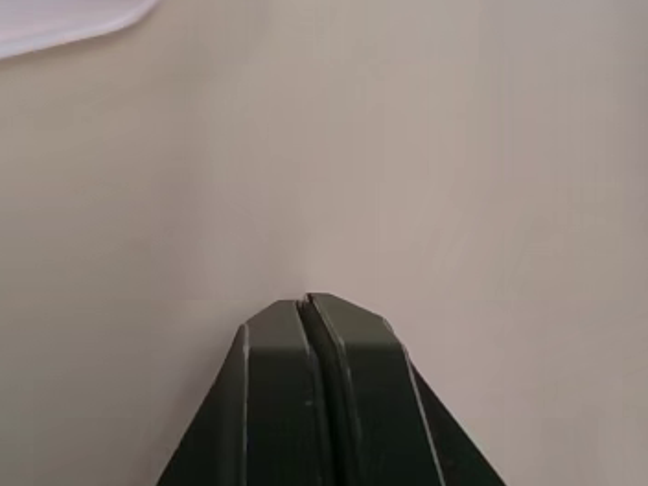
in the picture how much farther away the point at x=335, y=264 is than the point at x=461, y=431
Roughly 4 cm.
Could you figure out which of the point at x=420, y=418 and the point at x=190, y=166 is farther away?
The point at x=190, y=166.
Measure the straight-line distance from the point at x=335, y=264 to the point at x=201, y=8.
Roughly 5 cm.
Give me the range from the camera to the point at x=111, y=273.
Roughly 10 cm.
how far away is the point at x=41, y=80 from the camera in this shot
Roughly 11 cm.
